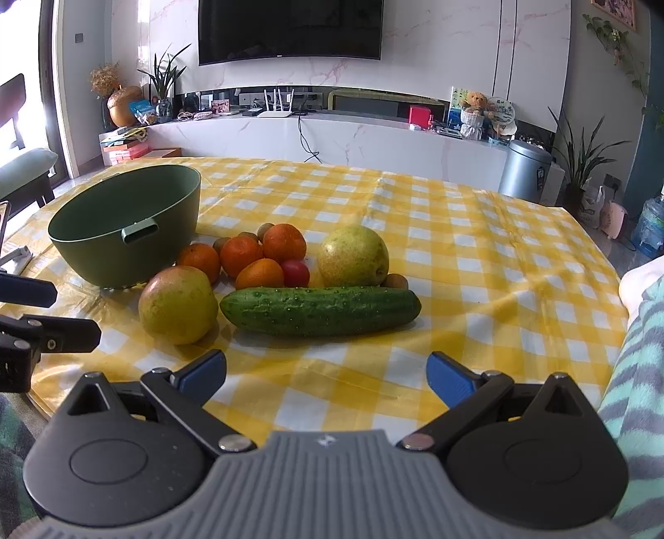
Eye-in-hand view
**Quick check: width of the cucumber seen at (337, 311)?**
37 mm

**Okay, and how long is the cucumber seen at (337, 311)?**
160 mm

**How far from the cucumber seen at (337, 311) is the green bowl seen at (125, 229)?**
194 mm

